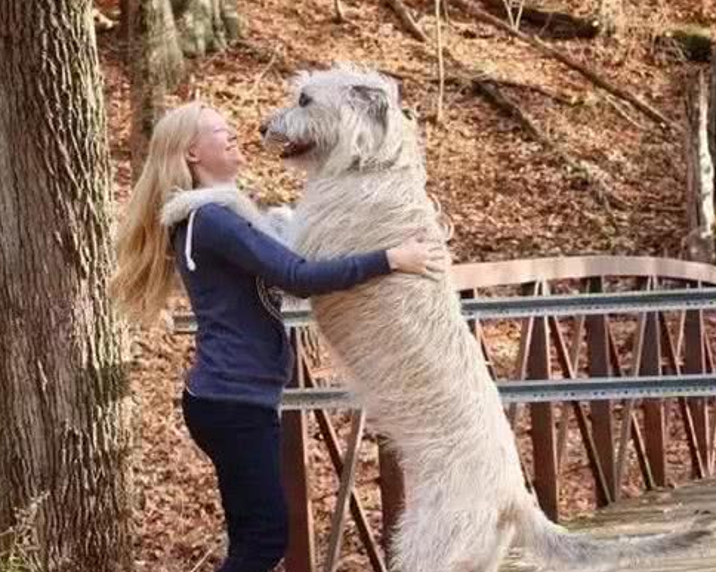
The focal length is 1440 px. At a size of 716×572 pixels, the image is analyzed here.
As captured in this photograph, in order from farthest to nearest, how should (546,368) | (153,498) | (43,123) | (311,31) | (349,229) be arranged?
1. (311,31)
2. (153,498)
3. (546,368)
4. (43,123)
5. (349,229)

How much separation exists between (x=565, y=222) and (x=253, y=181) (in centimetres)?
341

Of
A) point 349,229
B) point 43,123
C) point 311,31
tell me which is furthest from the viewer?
point 311,31

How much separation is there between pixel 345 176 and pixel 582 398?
46.2 inches

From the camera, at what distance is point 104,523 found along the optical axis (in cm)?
503

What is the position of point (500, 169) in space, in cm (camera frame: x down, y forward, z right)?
(-121, 1486, 147)

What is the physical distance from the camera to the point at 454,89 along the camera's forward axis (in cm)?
1614

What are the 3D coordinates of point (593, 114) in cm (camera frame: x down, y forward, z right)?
(-196, 1641, 269)

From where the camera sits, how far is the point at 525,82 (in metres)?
16.7

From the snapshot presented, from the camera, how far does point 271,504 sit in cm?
405

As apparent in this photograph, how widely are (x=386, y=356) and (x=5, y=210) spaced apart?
1716mm

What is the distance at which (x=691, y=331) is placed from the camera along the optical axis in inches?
340

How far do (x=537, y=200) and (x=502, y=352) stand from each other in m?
3.03

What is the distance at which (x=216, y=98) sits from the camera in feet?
46.3

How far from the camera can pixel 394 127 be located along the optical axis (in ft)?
13.0

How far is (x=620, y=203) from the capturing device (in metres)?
15.0

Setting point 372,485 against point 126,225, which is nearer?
point 126,225

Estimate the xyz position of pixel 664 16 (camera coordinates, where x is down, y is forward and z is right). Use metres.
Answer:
(-3.49, 18.61, 3.97)

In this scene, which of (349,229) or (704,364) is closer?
(349,229)

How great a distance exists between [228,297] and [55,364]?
45.4 inches

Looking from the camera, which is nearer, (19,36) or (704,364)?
(19,36)

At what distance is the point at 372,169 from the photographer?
12.9ft

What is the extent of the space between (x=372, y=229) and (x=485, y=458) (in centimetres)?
70
